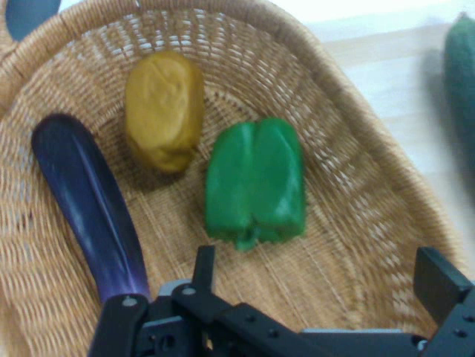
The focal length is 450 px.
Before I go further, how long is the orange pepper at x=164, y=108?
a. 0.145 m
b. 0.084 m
b
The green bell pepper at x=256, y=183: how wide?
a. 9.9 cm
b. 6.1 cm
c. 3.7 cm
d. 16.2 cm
b
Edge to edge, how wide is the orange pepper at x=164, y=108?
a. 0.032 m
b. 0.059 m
b
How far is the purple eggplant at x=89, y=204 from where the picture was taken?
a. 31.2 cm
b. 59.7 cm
a
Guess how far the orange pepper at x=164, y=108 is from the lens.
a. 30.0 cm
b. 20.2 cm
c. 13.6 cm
a
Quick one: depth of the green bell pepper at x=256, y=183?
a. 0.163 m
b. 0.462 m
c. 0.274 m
c
